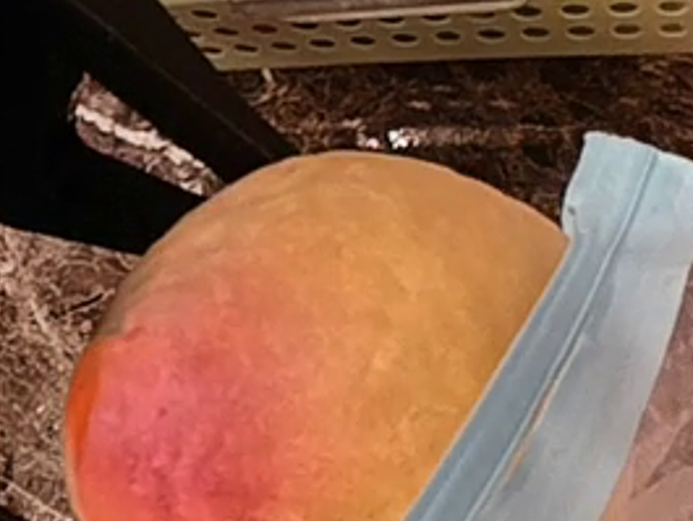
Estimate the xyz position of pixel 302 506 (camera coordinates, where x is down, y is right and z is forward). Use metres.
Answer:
(0.024, -0.004, 0.086)

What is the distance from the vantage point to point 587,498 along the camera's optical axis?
0.286 ft

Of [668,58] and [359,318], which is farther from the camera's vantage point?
[668,58]

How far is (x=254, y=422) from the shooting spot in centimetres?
8.7

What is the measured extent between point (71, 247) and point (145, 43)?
9.25 inches

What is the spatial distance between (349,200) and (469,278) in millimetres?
16

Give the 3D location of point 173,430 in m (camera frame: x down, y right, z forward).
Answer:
(0.017, -0.017, 0.088)

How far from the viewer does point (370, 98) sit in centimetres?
31.7

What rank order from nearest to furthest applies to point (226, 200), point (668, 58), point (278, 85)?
1. point (226, 200)
2. point (668, 58)
3. point (278, 85)

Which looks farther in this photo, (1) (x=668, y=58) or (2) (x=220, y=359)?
(1) (x=668, y=58)

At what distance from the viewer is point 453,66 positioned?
1.010 feet

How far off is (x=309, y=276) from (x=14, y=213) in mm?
90

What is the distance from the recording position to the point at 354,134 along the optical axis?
0.315 meters

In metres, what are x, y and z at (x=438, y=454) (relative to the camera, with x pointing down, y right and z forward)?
(0.019, 0.009, 0.088)

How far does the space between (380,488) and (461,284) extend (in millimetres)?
23

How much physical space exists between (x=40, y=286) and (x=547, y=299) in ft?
0.966

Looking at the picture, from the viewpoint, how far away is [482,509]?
0.084 meters

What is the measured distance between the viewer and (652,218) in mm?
95

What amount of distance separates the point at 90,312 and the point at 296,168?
249 mm

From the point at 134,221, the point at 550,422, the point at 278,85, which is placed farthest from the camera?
the point at 278,85

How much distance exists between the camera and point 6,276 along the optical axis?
35.7 centimetres

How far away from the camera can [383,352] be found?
0.090m

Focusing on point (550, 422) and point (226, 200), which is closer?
point (550, 422)
